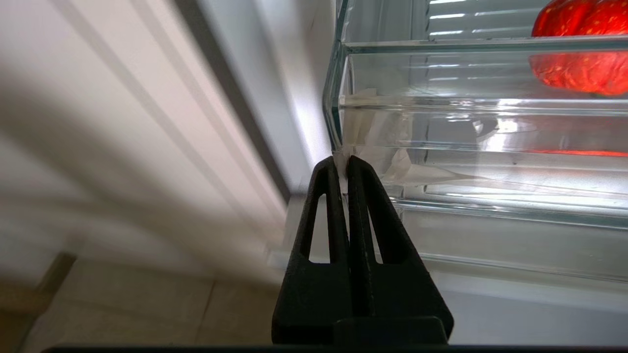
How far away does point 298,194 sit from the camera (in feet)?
1.041

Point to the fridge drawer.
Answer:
(441,105)

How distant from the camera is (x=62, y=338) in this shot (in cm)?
104.9
